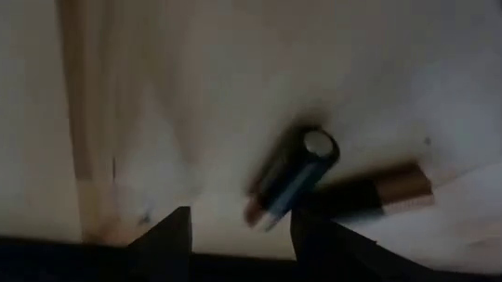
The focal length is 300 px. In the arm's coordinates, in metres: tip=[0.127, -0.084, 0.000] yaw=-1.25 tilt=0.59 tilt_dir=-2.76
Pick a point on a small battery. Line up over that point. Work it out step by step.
Small battery: at (307, 156)
Going straight down, the gripper lands at: (243, 189)
Error right in the image ≈ 0.016 m
Error up in the image ≈ 0.033 m
Image right, in the arm's axes = (cos(yaw), sin(yaw)) = (cos(-1.25), sin(-1.25)) = (0.315, -0.949)
Image up, in the arm's axes = (-sin(yaw), cos(yaw)) = (0.949, 0.315)
Move = error right × image right + error up × image up = 0.016 × (0.315, -0.949) + 0.033 × (0.949, 0.315) = (0.036, -0.005) m
New position = tip + move = (0.127, -0.084) + (0.036, -0.005) = (0.163, -0.089) m
Length of the move = √(0.036² + (-0.005)²) = 0.036 m
Lined up before the move (within 0.02 m)? 0.036 ≥ 0.02, so no
